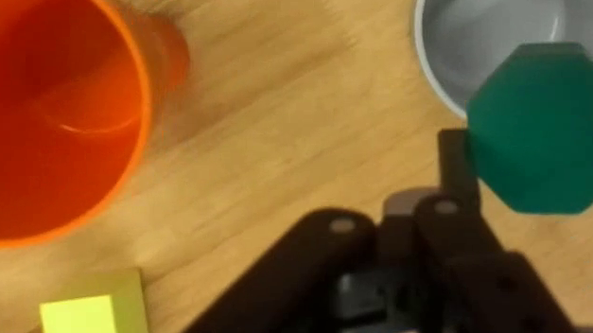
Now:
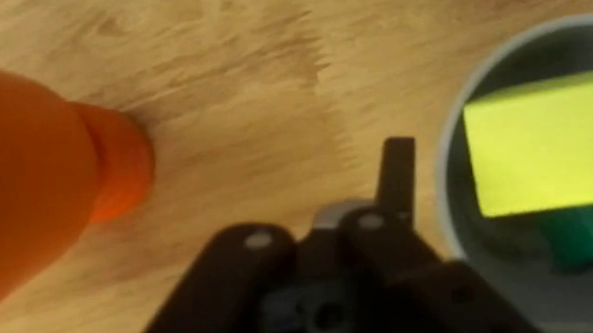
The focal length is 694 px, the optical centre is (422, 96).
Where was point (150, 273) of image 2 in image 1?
[202, 131]
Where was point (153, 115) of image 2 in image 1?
[177, 10]
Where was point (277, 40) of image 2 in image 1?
out of view
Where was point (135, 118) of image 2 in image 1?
[164, 15]
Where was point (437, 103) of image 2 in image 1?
out of view
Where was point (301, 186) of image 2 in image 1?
[303, 41]
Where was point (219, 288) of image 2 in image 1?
on the gripper
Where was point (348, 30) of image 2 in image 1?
out of view
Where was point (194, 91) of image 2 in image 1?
out of view
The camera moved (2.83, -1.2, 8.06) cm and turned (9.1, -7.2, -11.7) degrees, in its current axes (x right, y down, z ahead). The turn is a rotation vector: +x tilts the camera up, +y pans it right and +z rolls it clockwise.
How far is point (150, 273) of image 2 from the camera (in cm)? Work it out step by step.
In image 1: (202, 131)
Lens distortion: small
Corrected for the turn = (202, 131) rotated by (-9.1, 7.2, 11.7) degrees = (278, 203)
Shift in x = 278 - 150 = 128 px
Pixels from centre = 278 - 422 = -144 px
Depth = (focal length * move right - pixels from centre * move ahead) / shift = (694 * 2.83 - (-144) * 8.06) / 128 = (1964.02 - (-1160.64)) / 128 = 3124.66 / 128 = 24.4 cm
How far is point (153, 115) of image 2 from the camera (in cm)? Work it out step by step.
In image 1: (177, 10)
Lens distortion: small
Corrected for the turn = (177, 10) rotated by (-9.1, 7.2, 11.7) degrees = (283, 84)
Shift in x = 283 - 153 = 130 px
Pixels from centre = 283 - 422 = -139 px
Depth = (focal length * move right - pixels from centre * move ahead) / shift = (694 * 2.83 - (-139) * 8.06) / 130 = (1964.02 - (-1120.34)) / 130 = 3084.36 / 130 = 23.7 cm
